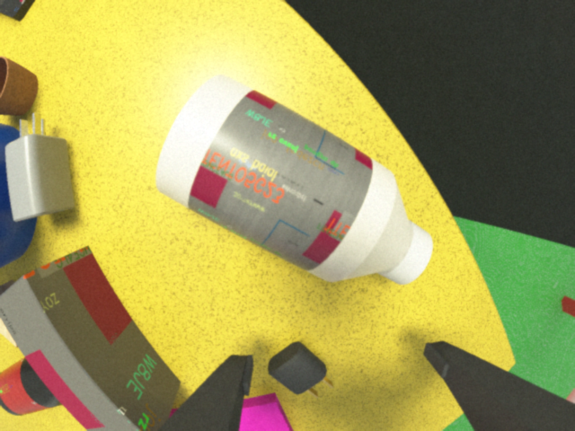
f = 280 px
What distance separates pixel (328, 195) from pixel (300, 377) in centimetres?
11.7

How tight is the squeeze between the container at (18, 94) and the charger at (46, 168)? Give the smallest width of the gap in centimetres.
2.3

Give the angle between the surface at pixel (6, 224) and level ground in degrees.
87

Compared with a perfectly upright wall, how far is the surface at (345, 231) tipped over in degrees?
80

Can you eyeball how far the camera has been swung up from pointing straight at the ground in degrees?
9

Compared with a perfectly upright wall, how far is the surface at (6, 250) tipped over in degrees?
3

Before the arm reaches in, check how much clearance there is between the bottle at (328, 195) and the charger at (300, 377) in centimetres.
5.4

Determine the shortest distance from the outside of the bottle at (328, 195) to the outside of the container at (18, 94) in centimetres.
13.3

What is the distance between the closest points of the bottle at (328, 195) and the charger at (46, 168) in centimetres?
7.2

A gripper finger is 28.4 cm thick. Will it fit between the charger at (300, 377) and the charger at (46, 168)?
No

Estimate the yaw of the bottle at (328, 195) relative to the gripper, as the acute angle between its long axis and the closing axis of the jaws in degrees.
30

